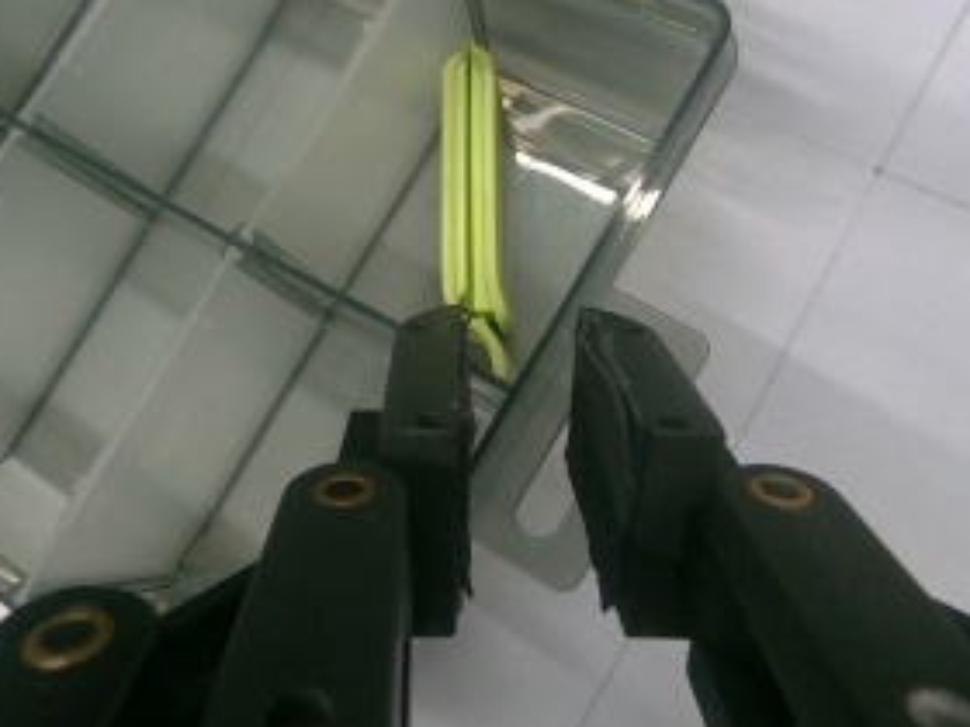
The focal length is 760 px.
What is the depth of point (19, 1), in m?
0.167
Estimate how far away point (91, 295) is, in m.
0.162
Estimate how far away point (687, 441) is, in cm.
7.3
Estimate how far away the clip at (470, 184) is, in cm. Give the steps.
Actual size ≈ 5.7 cm
Edges: (464, 50), (478, 344)
Size in pixels = √((478 - 464)² + (344 - 50)²) = 294 px
Depth = focal length × actual size / size in pixels = 760 × 5.7 / 294 = 14.7 cm
